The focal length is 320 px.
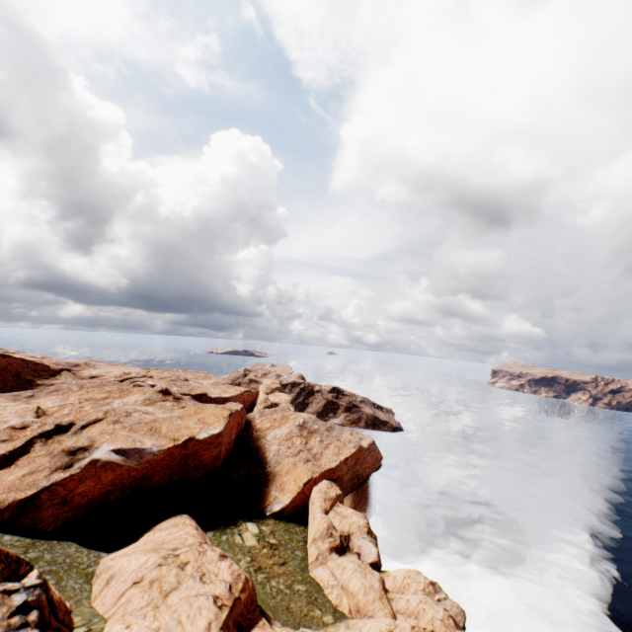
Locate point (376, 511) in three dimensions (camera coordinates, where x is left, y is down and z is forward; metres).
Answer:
(-8.89, 28.54, 46.25)

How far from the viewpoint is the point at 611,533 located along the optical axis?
45906 mm

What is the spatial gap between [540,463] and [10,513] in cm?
9021

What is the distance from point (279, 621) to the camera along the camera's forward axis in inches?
920

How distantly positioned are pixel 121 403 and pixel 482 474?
68.8 metres

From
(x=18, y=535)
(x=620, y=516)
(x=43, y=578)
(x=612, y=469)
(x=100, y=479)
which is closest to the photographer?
(x=43, y=578)

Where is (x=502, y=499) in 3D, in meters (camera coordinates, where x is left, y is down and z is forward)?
(-31.39, 30.89, 53.28)

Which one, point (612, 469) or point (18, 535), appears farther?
point (612, 469)

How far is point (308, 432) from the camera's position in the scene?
5744 cm

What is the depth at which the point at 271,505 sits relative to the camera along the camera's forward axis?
4106cm

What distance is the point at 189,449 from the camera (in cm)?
3912

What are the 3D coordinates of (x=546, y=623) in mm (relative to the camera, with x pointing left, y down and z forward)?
(-21777, 29051, 29844)

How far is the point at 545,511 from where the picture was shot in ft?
166

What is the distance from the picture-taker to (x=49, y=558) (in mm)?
23656

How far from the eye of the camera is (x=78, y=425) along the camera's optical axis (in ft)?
127

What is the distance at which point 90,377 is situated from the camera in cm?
7419

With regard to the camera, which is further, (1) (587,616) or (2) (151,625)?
(1) (587,616)

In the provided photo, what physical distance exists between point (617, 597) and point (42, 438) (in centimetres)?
6460

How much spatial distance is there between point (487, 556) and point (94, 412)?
5257 centimetres

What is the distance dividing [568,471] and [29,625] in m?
88.7

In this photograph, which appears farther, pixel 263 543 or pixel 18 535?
pixel 263 543

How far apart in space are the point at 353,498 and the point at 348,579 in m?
21.2

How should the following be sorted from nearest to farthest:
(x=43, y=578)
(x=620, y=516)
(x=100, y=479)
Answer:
(x=43, y=578) → (x=100, y=479) → (x=620, y=516)
